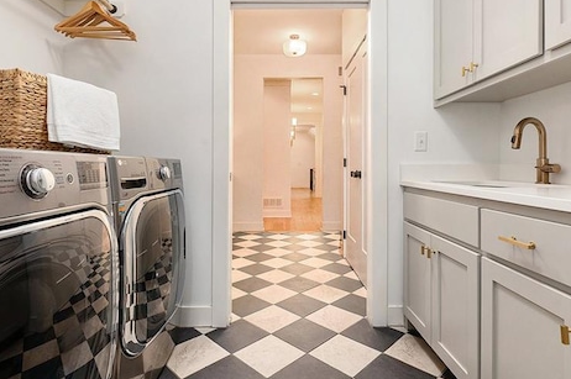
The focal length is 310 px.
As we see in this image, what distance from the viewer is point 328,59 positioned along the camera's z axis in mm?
4423

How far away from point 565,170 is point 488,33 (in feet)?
2.30

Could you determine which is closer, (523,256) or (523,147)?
(523,256)

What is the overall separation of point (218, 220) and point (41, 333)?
45.9 inches

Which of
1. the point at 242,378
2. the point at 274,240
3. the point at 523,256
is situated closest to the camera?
the point at 523,256

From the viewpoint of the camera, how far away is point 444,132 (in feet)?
5.91

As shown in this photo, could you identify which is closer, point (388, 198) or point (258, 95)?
point (388, 198)

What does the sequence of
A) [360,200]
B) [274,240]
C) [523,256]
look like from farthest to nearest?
[274,240], [360,200], [523,256]

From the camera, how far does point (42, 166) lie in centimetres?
67

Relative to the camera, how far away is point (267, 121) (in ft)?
17.3

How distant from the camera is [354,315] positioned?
198 centimetres

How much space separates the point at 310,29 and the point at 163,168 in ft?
9.58

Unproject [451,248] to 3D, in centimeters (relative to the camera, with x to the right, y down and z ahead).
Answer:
(67, 23, 128)

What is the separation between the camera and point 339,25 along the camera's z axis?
344 cm

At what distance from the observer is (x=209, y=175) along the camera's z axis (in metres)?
1.82

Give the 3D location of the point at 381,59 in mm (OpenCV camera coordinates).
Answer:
(557, -758, 1762)

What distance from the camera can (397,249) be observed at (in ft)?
6.05

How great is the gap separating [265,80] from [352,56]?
2.42m

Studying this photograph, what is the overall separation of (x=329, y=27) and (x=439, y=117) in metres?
2.27

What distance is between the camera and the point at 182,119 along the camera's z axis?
181cm

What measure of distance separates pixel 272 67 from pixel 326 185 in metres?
1.89

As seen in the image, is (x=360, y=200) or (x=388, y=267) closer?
(x=388, y=267)

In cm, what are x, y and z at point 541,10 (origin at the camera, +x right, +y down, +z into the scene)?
(91, -64, 107)
